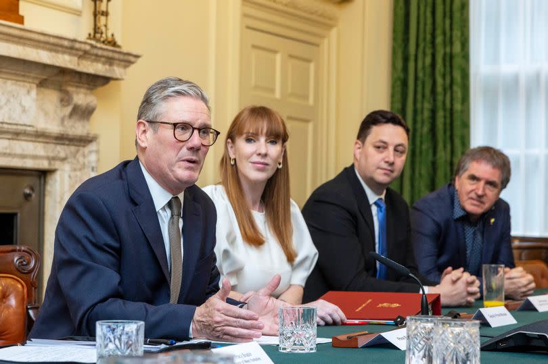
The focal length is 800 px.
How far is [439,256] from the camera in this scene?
377 cm

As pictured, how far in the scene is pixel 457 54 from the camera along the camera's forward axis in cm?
579

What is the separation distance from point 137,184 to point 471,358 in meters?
1.06

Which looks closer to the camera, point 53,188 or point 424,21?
point 53,188

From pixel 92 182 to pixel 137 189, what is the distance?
12 cm

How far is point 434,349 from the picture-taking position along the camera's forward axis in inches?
53.9

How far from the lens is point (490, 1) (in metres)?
5.91

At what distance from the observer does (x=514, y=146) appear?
5.83 m

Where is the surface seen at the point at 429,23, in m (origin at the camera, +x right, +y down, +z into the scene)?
(1.15, -1.17, 5.89)

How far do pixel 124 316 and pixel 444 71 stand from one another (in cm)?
447

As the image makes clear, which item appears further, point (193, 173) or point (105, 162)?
point (105, 162)

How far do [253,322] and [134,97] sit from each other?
2.78 m

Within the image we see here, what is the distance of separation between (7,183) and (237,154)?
4.04 ft

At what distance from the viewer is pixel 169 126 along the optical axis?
83.4 inches

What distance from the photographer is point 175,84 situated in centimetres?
216

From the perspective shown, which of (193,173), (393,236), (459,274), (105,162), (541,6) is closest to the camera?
(193,173)

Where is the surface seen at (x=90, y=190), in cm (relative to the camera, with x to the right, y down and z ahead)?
(-46, 2, 201)

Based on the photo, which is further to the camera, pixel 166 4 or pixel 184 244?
pixel 166 4

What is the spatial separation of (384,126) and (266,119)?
643 millimetres

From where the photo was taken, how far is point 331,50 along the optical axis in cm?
611

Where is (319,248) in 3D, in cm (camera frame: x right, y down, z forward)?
(19, 28, 332)

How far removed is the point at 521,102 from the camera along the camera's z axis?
583 centimetres

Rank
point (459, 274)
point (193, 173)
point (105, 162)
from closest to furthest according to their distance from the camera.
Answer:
1. point (193, 173)
2. point (459, 274)
3. point (105, 162)
